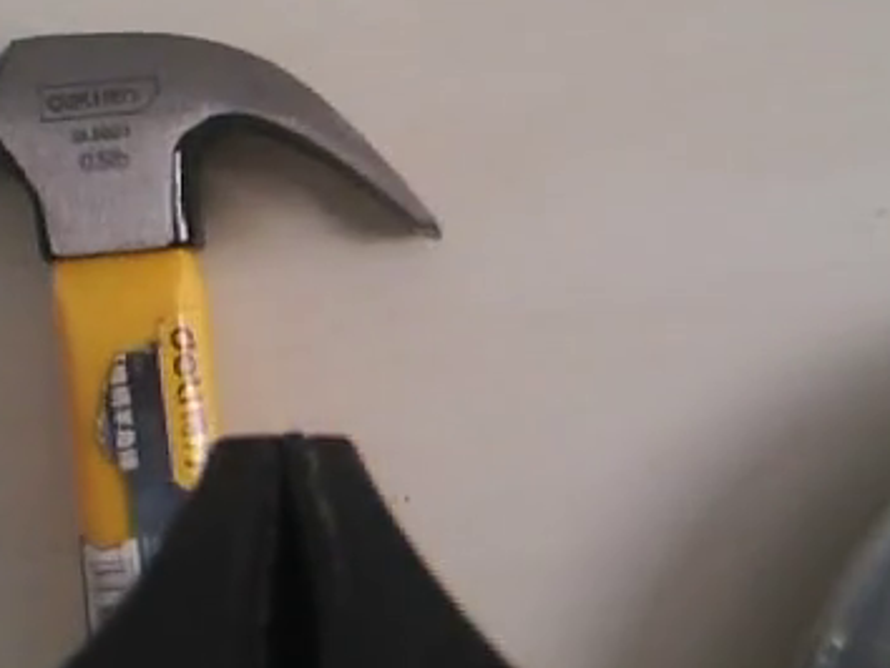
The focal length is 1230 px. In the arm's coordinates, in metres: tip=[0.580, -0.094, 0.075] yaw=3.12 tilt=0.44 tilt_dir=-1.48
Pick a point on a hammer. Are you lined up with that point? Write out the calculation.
Hammer: at (101, 116)
Going straight down, the gripper lands at: (315, 423)
Gap right in the image ~ -0.034 m
Gap up in the image ~ 0.051 m
Image right, in the arm's axes = (cos(yaw), sin(yaw)) = (cos(3.12), sin(3.12)) = (-1.000, 0.022)
Image up, in the arm's axes = (-sin(yaw), cos(yaw)) = (-0.022, -1.000)
Move = gap right * image right + gap up * image up = -0.034 * (-1.000, 0.022) + 0.051 * (-0.022, -1.000) = (0.033, -0.052) m
Target = tip + move = (0.580, -0.094) + (0.033, -0.052) = (0.613, -0.146) m
Length of the move = sqrt(0.033**2 + (-0.052)**2) = 0.062 m
Lined up (within 0.02 m)? 0.062 >= 0.02, so no
